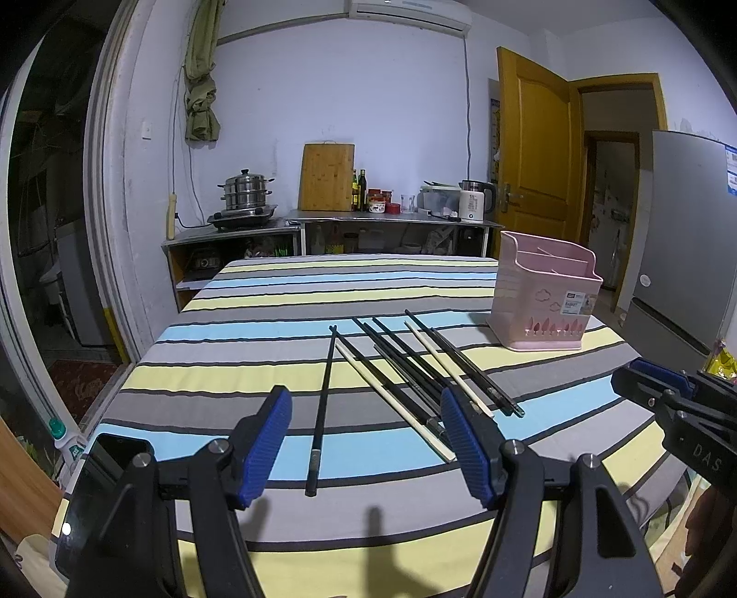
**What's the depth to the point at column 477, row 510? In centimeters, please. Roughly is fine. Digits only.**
15

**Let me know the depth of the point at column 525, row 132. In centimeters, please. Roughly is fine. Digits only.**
124

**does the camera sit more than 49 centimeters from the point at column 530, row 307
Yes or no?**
No.

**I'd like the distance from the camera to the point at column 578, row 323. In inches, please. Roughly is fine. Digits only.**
12

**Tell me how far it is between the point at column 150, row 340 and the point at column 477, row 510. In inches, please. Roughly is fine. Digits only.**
58

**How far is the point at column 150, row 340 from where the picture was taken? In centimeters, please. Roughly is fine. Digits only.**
109

